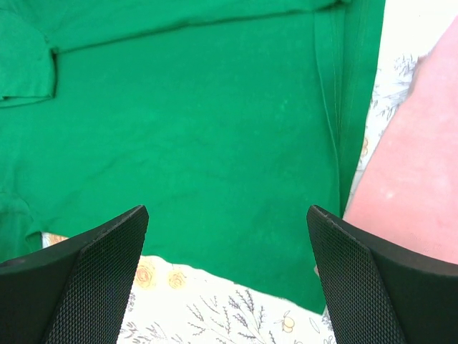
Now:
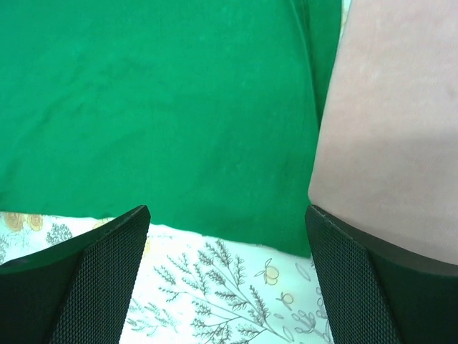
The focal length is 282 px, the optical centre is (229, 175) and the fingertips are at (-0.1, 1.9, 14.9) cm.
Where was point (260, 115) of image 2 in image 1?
[295, 199]
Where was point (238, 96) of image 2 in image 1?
[280, 181]
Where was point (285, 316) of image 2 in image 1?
out of view
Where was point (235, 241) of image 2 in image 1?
[263, 292]
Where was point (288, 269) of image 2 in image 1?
[302, 321]
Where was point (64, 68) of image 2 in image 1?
[135, 128]
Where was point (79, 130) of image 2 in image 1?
[139, 179]
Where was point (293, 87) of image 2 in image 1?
[322, 183]
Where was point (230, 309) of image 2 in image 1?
out of view
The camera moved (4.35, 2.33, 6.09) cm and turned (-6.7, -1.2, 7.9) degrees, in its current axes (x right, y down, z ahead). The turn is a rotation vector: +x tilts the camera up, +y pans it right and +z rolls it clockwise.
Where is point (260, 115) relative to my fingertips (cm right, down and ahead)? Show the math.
In image 1: (295, 199)
Lens distortion: small
With the camera's turn undone = (295, 199) rotated by (6.7, 1.2, -7.9) degrees = (302, 156)
Shift in x = 302 − 260 = 42 px
Pixels from centre = 302 − 229 = 73 px
Depth = (focal length × move right − pixels from centre × move ahead) / shift = (282 × 4.35 − 73 × 6.09) / 42 = (1226.7 − 444.57) / 42 = 782.13 / 42 = 18.6 cm
Right of the camera = (x − centre x) × depth / focal length = (260 − 229) × 18.6 / 282 = 2.0 cm
Down from the camera = (y − centre y) × depth / focal length = (115 − 175) × 18.6 / 282 = -4.0 cm
Offset = (right, down, depth) − fingertips = (2.0, -4.0, 18.6) − (-0.1, 1.9, 14.9) = (2.1, -5.9, 3.7) cm
Is that point where the fingertips would close? no
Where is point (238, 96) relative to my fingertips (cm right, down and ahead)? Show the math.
In image 1: (280, 181)
Lens distortion: small
With the camera's turn undone = (280, 181) rotated by (6.7, 1.2, -7.9) degrees = (284, 140)
Shift in x = 284 − 238 = 46 px
Pixels from centre = 284 − 229 = 55 px
Depth = (focal length × move right − pixels from centre × move ahead) / shift = (282 × 4.35 − 55 × 6.09) / 46 = (1226.7 − 334.95) / 46 = 891.75 / 46 = 19.4 cm
Right of the camera = (x − centre x) × depth / focal length = (238 − 229) × 19.4 / 282 = 0.6 cm
Down from the camera = (y − centre y) × depth / focal length = (96 − 175) × 19.4 / 282 = -5.4 cm
Offset = (right, down, depth) − fingertips = (0.6, -5.4, 19.4) − (-0.1, 1.9, 14.9) = (0.7, -7.3, 4.5) cm
Is that point where the fingertips would close? no
